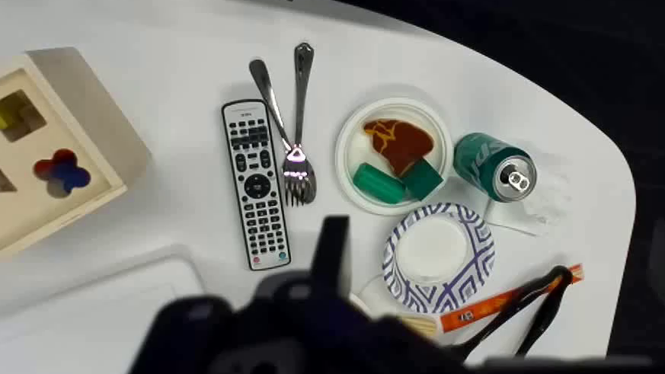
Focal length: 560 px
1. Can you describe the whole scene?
A white table with a curved edge holds a mix of household items against a dark background. A wooden box with cut-out holes sits on the left, a remote control and metal cutlery lie near the middle, and a white dish with brown and green pieces, a patterned round dish and a drink can are to the right. A black-handled tool and an orange strip lie at the lower right, while a dark, blurry gripper reaches in from the bottom.
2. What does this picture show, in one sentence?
It shows a white table seen from above with a remote control, metal cutlery, a drink can, plates or bowls and a wooden box on it, and a dark blurry gripper at the bottom edge.
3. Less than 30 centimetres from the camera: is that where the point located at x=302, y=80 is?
No
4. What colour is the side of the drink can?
The side of the can is green.
